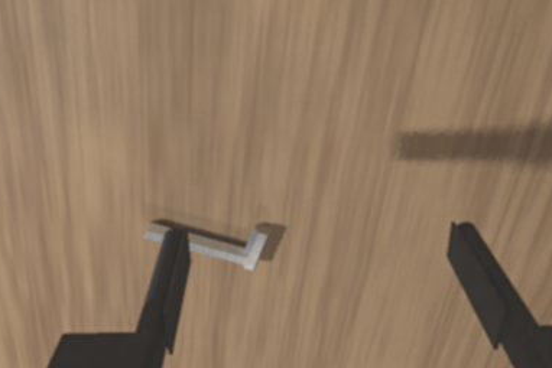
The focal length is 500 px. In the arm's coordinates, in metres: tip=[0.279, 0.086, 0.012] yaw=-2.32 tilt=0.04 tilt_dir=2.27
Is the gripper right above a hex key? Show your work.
Hex key: at (221, 247)
Where the gripper would land: (303, 142)
Error right in the image ≈ -0.028 m
Error up in the image ≈ -0.038 m
Image right, in the arm's axes = (cos(yaw), sin(yaw)) = (cos(-2.32), sin(-2.32)) = (-0.681, -0.732)
Image up, in the arm's axes = (-sin(yaw), cos(yaw)) = (0.732, -0.681)
Move = error right × image right + error up × image up = -0.028 × (-0.681, -0.732) + (-0.038) × (0.732, -0.681) = (-0.009, 0.046) m
Target = tip + move = (0.279, 0.086) + (-0.009, 0.046) = (0.270, 0.132) m
Length of the move = √((-0.009)² + 0.046²) = 0.047 m
Lined up (within 0.02 m)? 0.047 ≥ 0.02, so no
